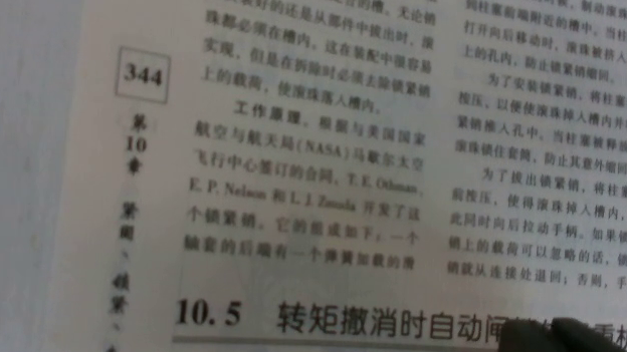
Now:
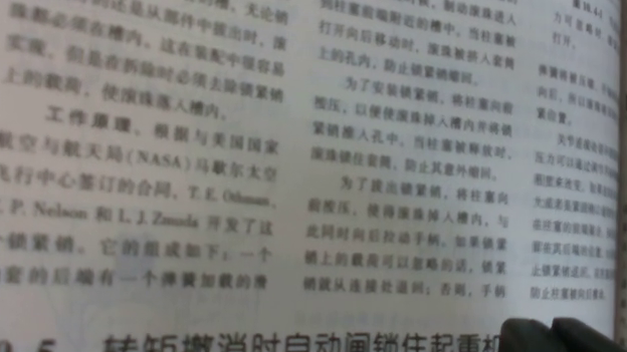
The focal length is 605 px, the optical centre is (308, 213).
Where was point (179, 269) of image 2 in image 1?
[339, 247]
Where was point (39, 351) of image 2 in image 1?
[228, 311]
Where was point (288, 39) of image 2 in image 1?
[436, 39]
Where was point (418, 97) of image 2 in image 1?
[557, 93]
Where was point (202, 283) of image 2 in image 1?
[358, 261]
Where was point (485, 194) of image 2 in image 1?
[622, 188]
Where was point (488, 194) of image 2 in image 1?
[625, 188]
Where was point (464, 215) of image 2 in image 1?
[601, 208]
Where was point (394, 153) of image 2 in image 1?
[534, 147]
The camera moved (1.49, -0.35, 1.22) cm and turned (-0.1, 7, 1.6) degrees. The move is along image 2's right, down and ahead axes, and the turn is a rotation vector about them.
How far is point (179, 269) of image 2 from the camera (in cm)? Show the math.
Same point in image 1: (339, 247)
Lens distortion: small
With the camera's turn undone = (339, 247) rotated by (0.1, -7, -1.6) degrees = (266, 246)
Disparity in x = 266 − 179 = 87 px
Pixels from centre = 266 − 308 = -42 px
Depth = (focal length × move right − pixels from centre × move ahead) ÷ disparity = (605 × 1.49 − (-42) × 1.22) ÷ 87 = (901.45 − (-51.24)) ÷ 87 = 952.69 ÷ 87 = 11.0 cm
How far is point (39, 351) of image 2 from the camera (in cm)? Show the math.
Same point in image 1: (228, 311)
Lens distortion: small
With the camera's turn undone = (228, 311) rotated by (0.1, -7, -1.6) degrees = (154, 316)
Disparity in x = 154 − 39 = 115 px
Pixels from centre = 154 − 308 = -154 px
Depth = (focal length × move right − pixels from centre × move ahead) ÷ disparity = (605 × 1.49 − (-154) × 1.22) ÷ 115 = (901.45 − (-187.88)) ÷ 115 = 1089.33 ÷ 115 = 9.5 cm
